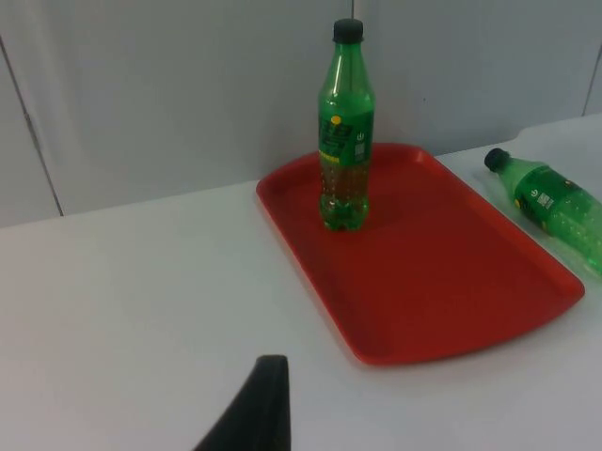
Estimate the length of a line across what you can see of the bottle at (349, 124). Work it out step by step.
Actual span ≈ 5.6 cm
Edge pixels: (319, 124), (372, 124)
Apparent span = 372 − 319 = 53 px
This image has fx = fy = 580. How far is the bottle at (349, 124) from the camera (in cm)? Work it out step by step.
Distance from the camera = focal length × actual span / apparent span = 580 × 5.6 / 53 = 61.3 cm
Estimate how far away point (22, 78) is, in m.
0.602
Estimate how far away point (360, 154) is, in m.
0.618
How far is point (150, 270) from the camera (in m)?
0.637
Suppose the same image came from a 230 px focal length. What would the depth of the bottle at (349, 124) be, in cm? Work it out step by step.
Distance from the camera = focal length × actual span / apparent span = 230 × 5.6 / 53 = 24.3 cm
